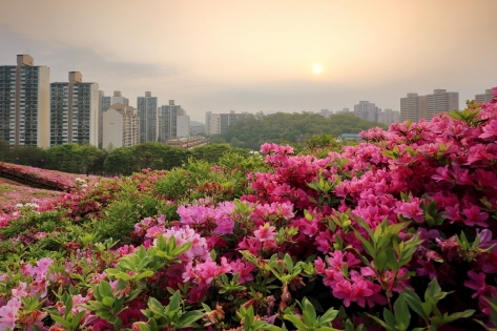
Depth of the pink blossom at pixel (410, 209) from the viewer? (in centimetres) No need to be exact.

Its depth is about 83 centimeters.

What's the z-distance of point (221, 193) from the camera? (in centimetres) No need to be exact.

The depth is 90 centimeters.

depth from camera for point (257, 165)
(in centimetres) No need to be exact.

About 95 centimeters from the camera.

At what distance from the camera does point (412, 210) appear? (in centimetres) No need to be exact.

It's about 83 centimeters away.

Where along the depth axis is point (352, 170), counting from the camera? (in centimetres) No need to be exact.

It's about 90 centimeters away.

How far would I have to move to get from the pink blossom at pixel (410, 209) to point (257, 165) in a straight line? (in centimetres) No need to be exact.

I'd say 30 centimeters.

